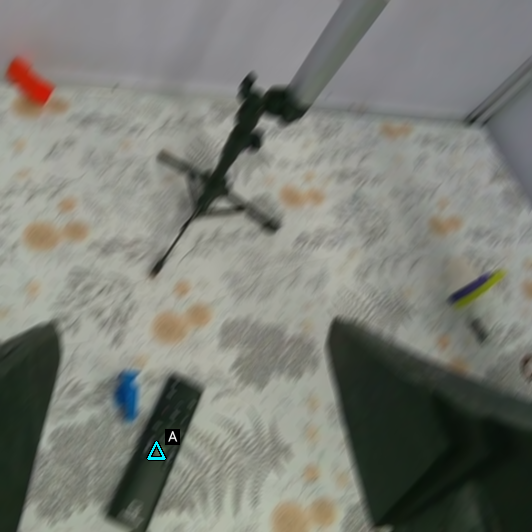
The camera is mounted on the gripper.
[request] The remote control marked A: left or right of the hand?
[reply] Pretty sure it's left.
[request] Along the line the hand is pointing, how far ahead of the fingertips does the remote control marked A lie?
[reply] 0.082 m from the fingertips.
